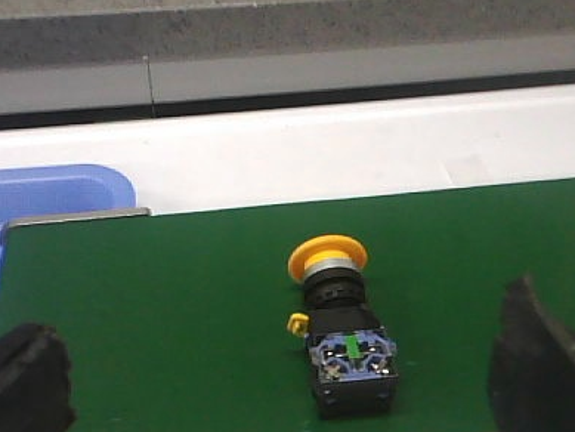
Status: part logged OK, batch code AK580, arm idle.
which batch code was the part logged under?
The batch code is AK580.
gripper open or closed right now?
Open, fingers apart.
Depth comparison between the surface at 213,417 and the surface at 416,221: which is farther?
the surface at 416,221
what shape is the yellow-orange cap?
It's round, like a mushroom-style disc.
How much distance separates the camera from the surface at 19,400? Roughly is fine.
about 9 centimetres
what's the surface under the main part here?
It's a flat, dark green surface.
Which is closer to the camera if you compare the surface at 37,403 and the button @ 343,327?
the surface at 37,403
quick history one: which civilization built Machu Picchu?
The Inca built Machu Picchu.
